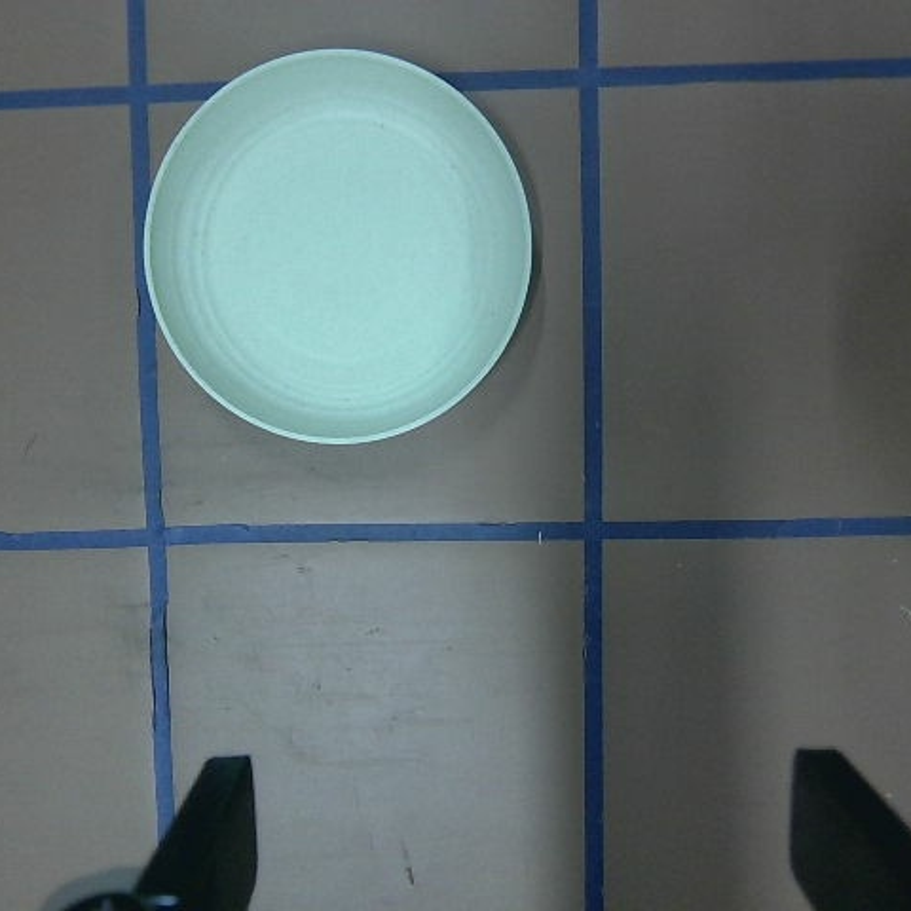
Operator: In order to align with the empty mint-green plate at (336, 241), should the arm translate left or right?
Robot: left
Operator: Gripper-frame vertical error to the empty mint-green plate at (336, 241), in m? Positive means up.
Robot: +0.140
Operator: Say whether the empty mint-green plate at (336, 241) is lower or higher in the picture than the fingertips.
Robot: higher
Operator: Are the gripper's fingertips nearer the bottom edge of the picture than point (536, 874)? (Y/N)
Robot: N
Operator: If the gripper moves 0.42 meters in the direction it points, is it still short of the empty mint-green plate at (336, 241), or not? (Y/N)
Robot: N
